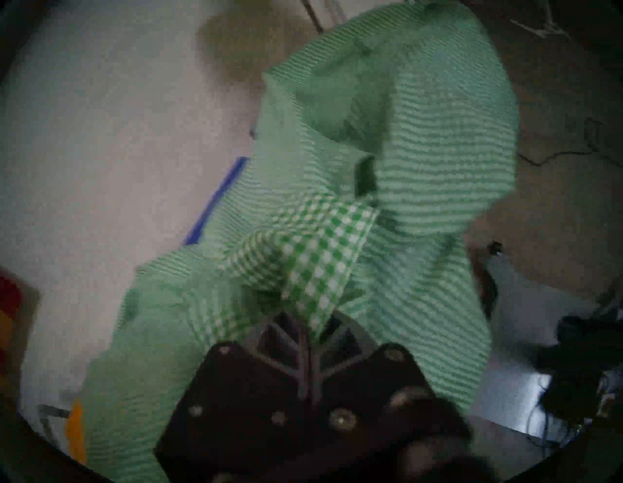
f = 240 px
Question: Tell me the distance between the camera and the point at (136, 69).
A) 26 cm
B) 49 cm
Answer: A

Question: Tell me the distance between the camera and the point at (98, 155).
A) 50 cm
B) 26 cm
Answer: B

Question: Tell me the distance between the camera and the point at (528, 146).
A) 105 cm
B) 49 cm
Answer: A

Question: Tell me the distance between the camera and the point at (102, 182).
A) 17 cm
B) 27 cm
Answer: B

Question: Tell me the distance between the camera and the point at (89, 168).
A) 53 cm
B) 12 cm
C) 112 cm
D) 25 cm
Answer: D

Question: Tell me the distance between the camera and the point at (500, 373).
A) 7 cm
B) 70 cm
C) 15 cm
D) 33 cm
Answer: B

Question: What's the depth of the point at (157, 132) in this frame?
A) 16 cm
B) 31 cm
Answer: B

